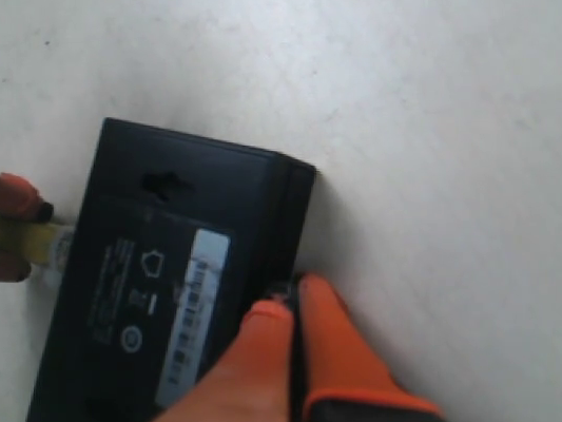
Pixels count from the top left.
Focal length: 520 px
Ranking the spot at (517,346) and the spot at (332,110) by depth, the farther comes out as the spot at (332,110).
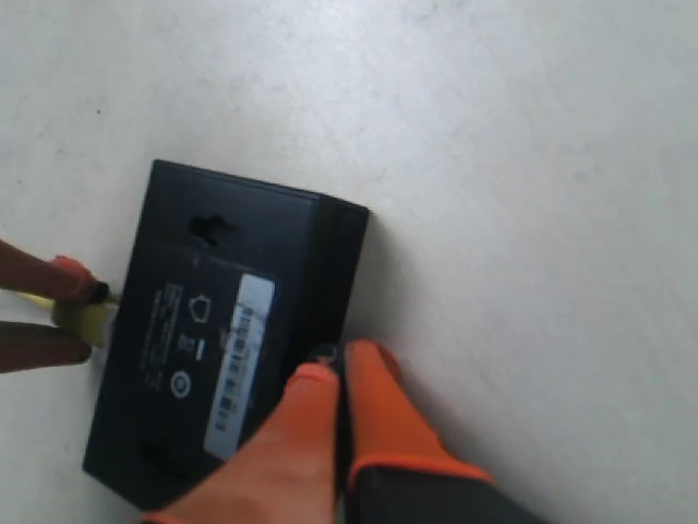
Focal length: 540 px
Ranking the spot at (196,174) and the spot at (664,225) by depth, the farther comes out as the spot at (196,174).
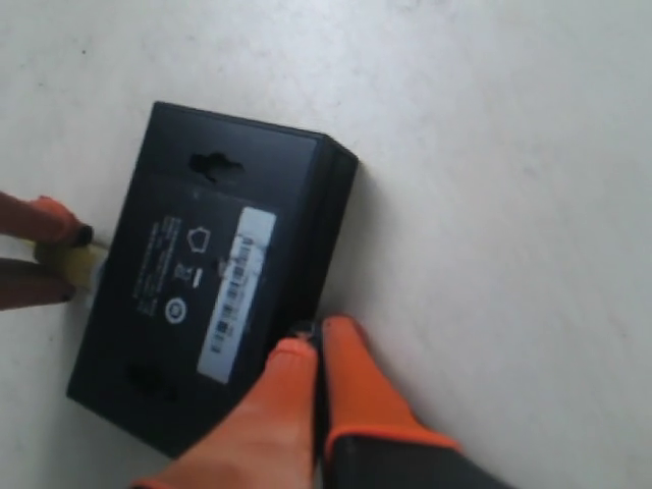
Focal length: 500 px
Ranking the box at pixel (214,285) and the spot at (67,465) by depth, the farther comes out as the spot at (67,465).
